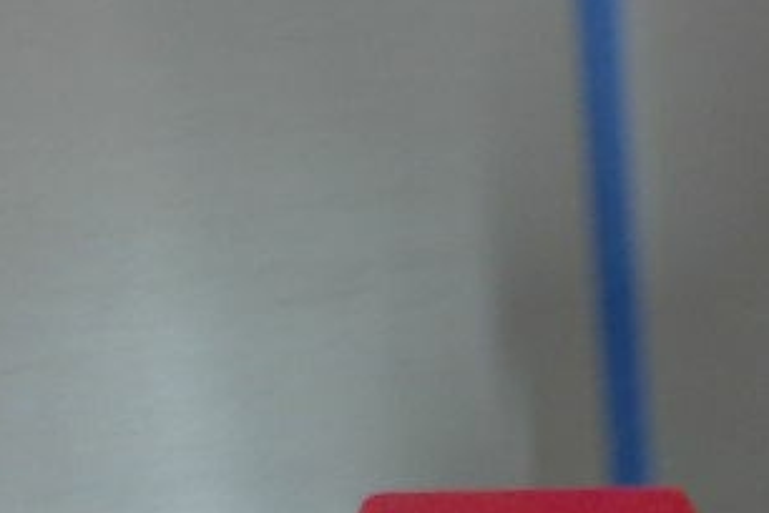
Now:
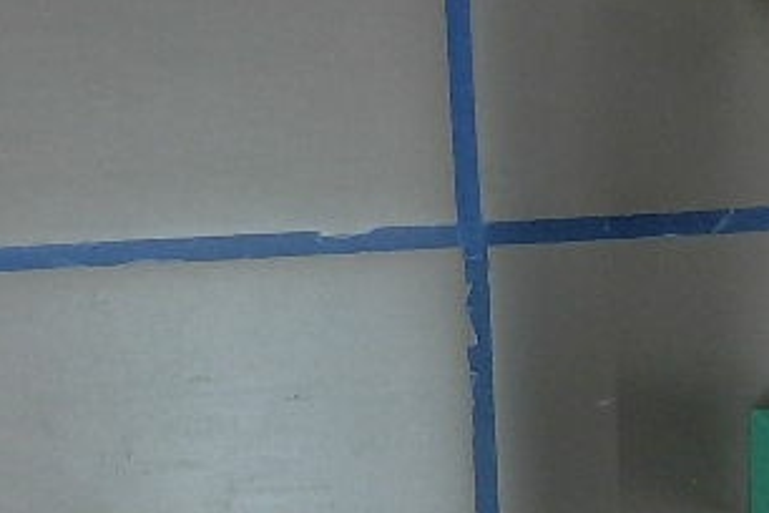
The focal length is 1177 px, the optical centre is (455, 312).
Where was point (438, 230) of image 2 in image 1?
out of view
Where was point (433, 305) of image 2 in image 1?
out of view
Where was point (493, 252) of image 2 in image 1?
out of view
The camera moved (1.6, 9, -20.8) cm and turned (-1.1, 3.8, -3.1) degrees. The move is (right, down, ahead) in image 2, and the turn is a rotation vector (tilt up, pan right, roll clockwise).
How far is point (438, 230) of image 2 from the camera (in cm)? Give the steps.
In image 1: out of view, so can't triangulate
Estimated depth ≈ 49.2 cm
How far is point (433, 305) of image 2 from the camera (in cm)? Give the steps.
In image 1: out of view, so can't triangulate
Estimated depth ≈ 49.8 cm
